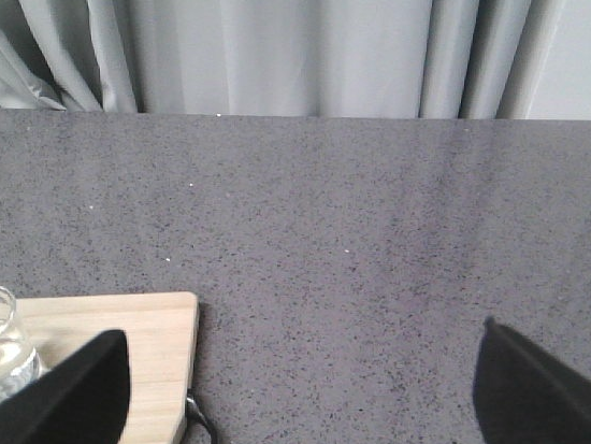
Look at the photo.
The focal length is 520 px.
| distance from camera to the spot at (467,133) | 627 millimetres |
| the spot at (276,66) camera depth | 621 millimetres |
| farther item, the spot at (424,435) vs the spot at (382,23) | The spot at (382,23) |
| sensor-to-spot at (341,386) distance | 357 millimetres |
| depth to the spot at (290,57) | 616 millimetres |
| the spot at (274,39) depth | 600 millimetres |
